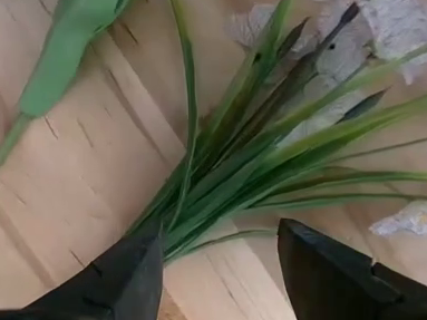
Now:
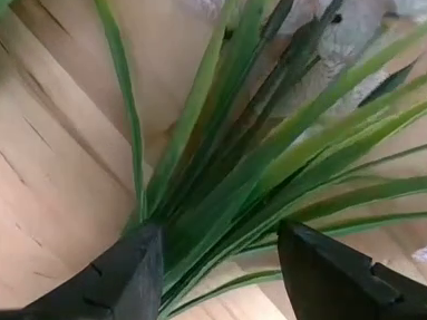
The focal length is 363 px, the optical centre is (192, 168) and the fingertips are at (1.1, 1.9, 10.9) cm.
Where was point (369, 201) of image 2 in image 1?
[336, 182]
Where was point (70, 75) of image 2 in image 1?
[138, 76]
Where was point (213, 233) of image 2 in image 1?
[221, 198]
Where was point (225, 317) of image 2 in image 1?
[221, 264]
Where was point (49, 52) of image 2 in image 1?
[126, 60]
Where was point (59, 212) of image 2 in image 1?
[114, 170]
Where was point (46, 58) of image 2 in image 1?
[123, 63]
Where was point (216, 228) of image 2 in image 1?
[224, 194]
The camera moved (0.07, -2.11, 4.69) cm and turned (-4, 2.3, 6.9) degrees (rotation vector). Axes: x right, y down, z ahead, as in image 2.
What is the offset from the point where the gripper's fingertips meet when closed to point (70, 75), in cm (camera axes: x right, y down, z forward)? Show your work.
Match in image 1: (138, 76)
Lens distortion: small
Corrected for the turn = (138, 76) rotated by (4, -2.3, -6.9) degrees = (109, 56)
Shift in x = 109 - 70 = 39 px
Pixels from centre = 109 - 192 = -83 px
Depth = (focal length · move right - pixels from centre · move ahead) / shift = (363 · 0.07 - (-83) · 4.69) / 39 = (25.41 - (-389.27)) / 39 = 414.68 / 39 = 10.6 cm
Right of the camera = (x - centre x) · depth / focal length = (70 - 192) · 10.6 / 363 = -3.6 cm
Down from the camera = (y - centre y) · depth / focal length = (75 - 168) · 10.6 / 363 = -2.7 cm
Offset = (right, down, depth) - fingertips = (-3.6, -2.7, 10.6) - (1.1, 1.9, 10.9) = (-4.7, -4.6, -0.3) cm
Would closing now pinch that exact spot? no
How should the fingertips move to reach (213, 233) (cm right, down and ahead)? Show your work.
Match in image 1: (221, 198)
Lens distortion: small
Corrected for the turn = (221, 198) rotated by (4, -2.3, -6.9) degrees = (208, 170)
Shift in y = 170 - 233 = -63 px
Pixels from centre = 170 - 168 = 2 px
Depth = (focal length · move down - pixels from centre · move ahead) / shift = (363 · (-2.11) - 2 · 4.69) / (-63) = (-765.93 - 9.38) / (-63) = -775.31 / (-63) = 12.3 cm
Right of the camera = (x - centre x) · depth / focal length = (213 - 192) · 12.3 / 363 = 0.7 cm
Down from the camera = (y - centre y) · depth / focal length = (233 - 168) · 12.3 / 363 = 2.2 cm
Offset = (right, down, depth) - fingertips = (0.7, 2.2, 12.3) - (1.1, 1.9, 10.9) = (-0.4, 0.3, 1.4) cm
Would closing now pinch that exact spot? maybe
